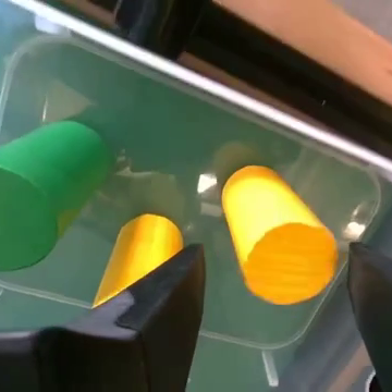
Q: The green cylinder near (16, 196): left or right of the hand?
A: Left, that's it.
